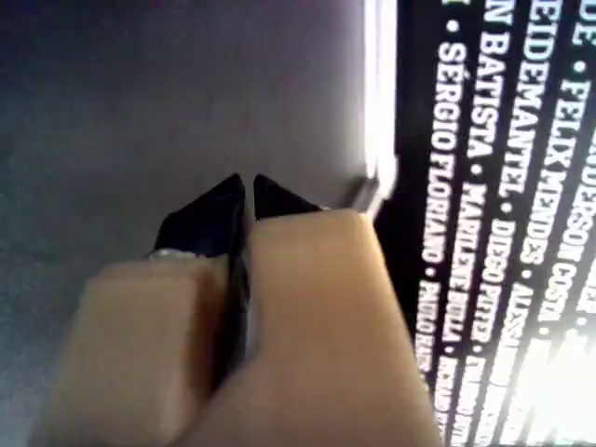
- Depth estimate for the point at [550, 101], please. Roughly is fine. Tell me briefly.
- 525 mm, roughly.
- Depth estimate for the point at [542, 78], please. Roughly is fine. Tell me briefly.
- Approximately 513 mm.
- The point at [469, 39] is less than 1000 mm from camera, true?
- Yes
